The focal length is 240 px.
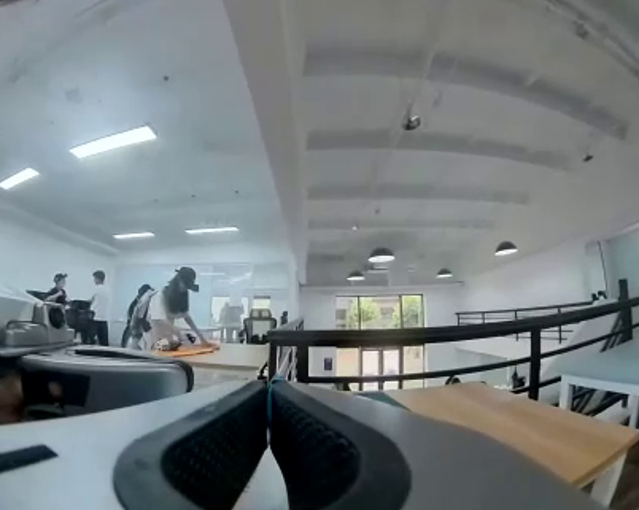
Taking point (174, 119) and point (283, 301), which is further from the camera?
point (283, 301)

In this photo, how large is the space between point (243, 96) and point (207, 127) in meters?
0.864

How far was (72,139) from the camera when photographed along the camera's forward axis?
249.1cm

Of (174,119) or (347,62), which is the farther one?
(174,119)

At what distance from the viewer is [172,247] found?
605.3 cm

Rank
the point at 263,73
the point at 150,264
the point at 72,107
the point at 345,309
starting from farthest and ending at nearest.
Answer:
the point at 345,309
the point at 150,264
the point at 72,107
the point at 263,73

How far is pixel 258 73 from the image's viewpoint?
1008 millimetres

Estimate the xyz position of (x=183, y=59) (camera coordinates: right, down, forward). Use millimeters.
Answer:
(-1434, -2274, 2020)

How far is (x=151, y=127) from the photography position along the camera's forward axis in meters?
1.939

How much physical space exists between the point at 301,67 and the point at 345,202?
11.989 feet

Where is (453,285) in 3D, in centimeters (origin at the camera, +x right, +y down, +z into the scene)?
(476.4, 102.1, 815.8)

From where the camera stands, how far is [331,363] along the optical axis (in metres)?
9.234

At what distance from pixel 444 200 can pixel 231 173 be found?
5019 mm

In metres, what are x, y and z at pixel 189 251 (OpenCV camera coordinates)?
(-3.646, -0.111, 6.146)

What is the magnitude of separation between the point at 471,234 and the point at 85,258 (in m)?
11.622

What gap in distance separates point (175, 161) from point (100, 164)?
1.582 m

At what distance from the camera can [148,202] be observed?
5.081 m

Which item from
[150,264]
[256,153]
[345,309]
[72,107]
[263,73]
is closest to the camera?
[263,73]

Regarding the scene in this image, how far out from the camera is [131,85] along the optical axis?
2092 millimetres

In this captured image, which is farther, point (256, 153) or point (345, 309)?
point (345, 309)

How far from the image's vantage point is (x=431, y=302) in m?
8.012

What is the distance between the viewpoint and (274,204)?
19.242 feet

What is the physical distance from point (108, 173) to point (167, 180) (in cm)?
128.3
